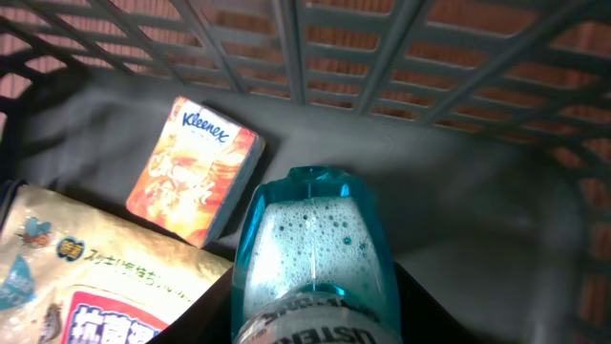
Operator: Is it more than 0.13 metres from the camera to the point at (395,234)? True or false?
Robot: true
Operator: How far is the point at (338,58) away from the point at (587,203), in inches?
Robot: 6.6 inches
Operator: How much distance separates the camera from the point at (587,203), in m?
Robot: 0.174 metres
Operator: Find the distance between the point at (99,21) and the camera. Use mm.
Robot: 128 millimetres
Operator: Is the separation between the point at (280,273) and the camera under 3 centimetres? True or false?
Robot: false
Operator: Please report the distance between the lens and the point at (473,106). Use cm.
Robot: 14.1 centimetres
